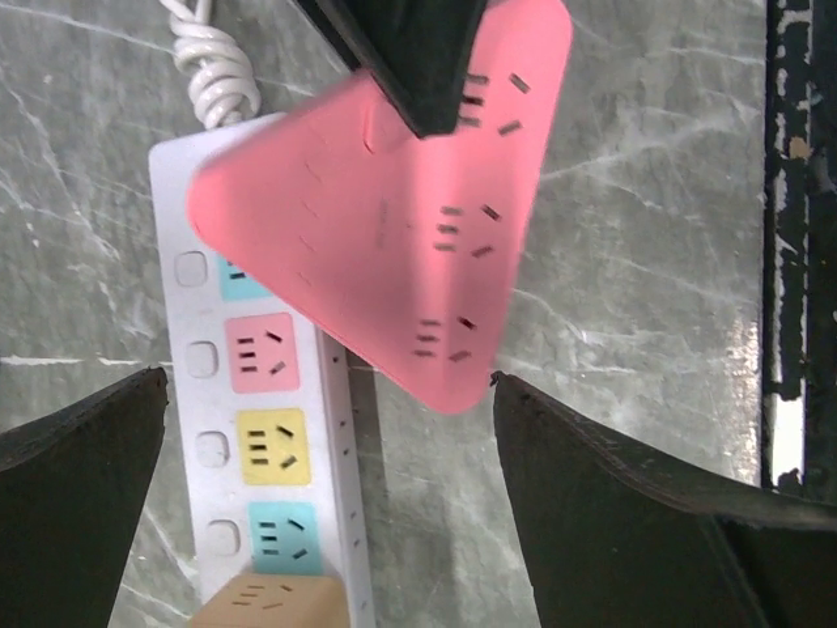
Q: What's the straight-line gap from fingertip to the white power strip at pixel 260,369?
(A) 107 mm
(B) 158 mm
(C) 73 mm
A: (A) 107 mm
Q: what's the forward distance to the pink power strip at pixel 369,216 from the fingertips along the gripper's pointing direction
(A) 14 mm
(B) 30 mm
(C) 137 mm
(D) 64 mm
A: (D) 64 mm
Q: How long is a straight line from the fingertips to the tan cube?
(A) 127 mm
(B) 63 mm
(C) 259 mm
(D) 525 mm
A: (A) 127 mm
Q: how far sideways is the pink power strip at pixel 369,216 from the tool tip
No need to be exact.
A: Right 12 mm.
